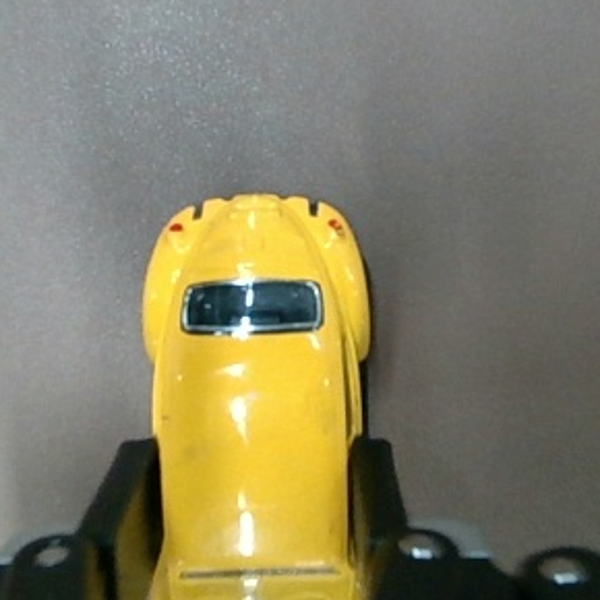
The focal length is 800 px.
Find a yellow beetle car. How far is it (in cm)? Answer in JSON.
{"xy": [255, 290], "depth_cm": 14.5}
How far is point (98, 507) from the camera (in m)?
0.133
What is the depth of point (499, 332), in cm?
18.3
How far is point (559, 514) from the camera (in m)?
0.183
